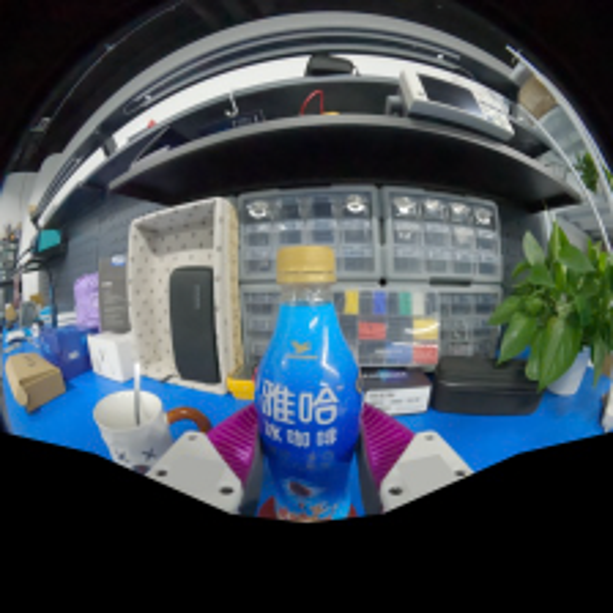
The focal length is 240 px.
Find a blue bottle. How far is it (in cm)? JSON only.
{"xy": [307, 406], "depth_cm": 9.2}
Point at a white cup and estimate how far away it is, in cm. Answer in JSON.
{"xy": [129, 422], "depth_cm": 18.2}
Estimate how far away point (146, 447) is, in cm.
13.8
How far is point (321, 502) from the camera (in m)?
0.102
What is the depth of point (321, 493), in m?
0.101
